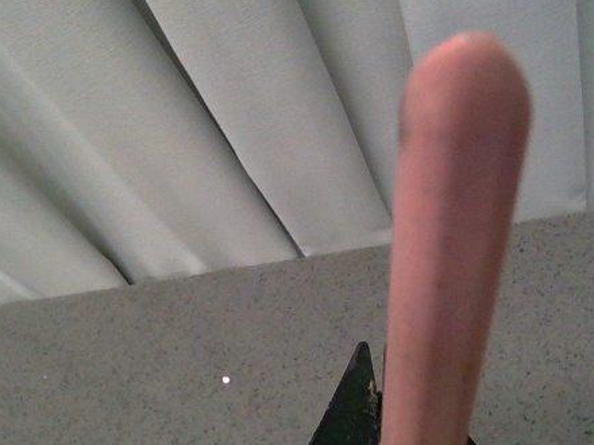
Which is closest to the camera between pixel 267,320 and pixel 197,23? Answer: pixel 197,23
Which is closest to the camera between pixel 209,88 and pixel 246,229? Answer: pixel 209,88
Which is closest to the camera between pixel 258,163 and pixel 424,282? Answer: pixel 424,282
